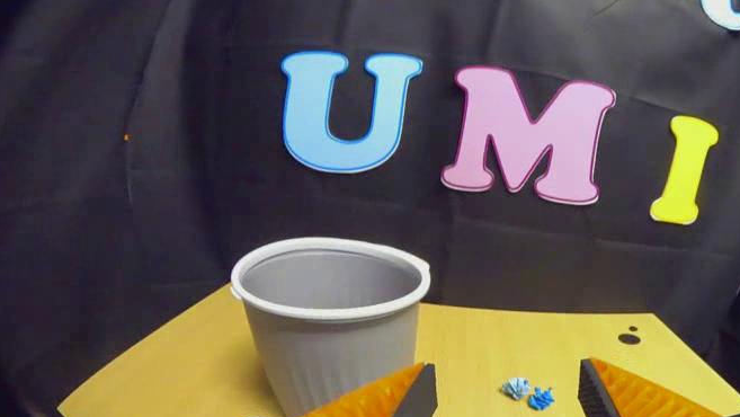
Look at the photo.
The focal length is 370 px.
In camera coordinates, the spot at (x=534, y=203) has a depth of 71.9 cm.
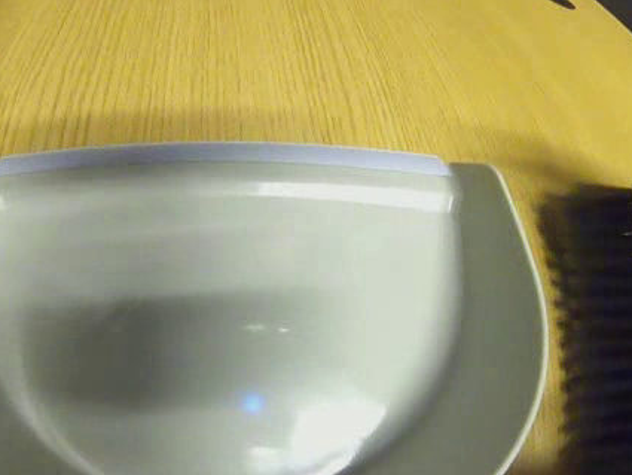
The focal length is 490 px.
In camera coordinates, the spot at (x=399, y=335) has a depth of 13.5 cm.
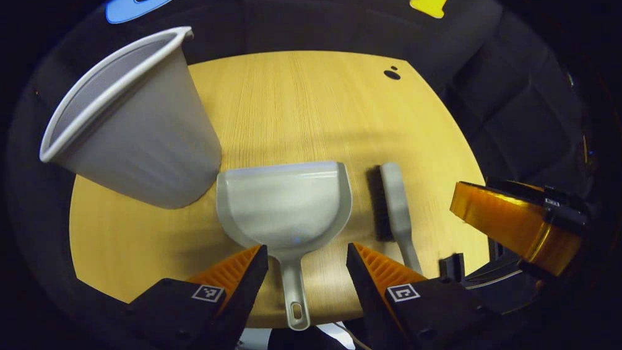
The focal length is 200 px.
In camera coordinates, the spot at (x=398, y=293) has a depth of 6.1 cm.
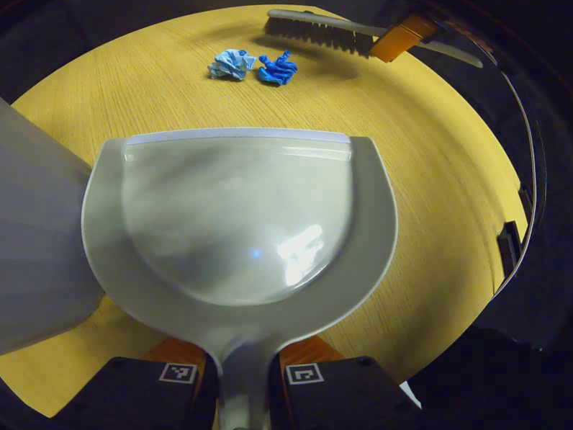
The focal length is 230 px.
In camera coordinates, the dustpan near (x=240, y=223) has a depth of 15.1 cm.
